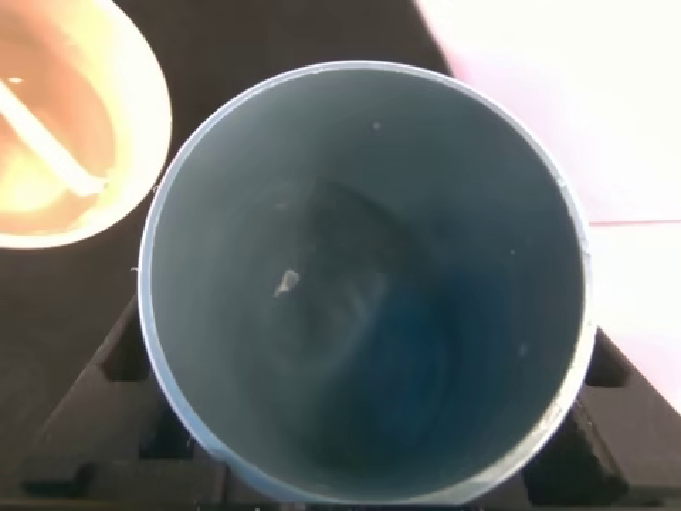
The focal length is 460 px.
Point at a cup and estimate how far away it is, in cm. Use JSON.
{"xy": [365, 264], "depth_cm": 12.2}
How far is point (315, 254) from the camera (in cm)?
12.1
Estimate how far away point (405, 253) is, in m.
0.119
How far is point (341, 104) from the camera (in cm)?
9.0
